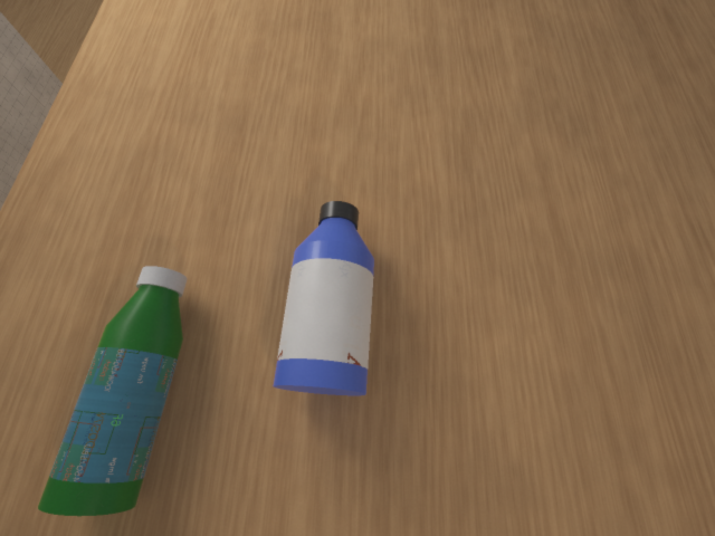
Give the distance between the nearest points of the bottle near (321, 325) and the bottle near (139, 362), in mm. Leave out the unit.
71
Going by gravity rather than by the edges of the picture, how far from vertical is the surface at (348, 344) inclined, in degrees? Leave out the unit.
56
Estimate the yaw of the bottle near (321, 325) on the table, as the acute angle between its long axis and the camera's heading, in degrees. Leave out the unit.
3
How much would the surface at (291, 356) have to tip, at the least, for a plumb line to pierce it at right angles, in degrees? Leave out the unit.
37
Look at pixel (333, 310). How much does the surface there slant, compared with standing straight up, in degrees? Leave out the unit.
79
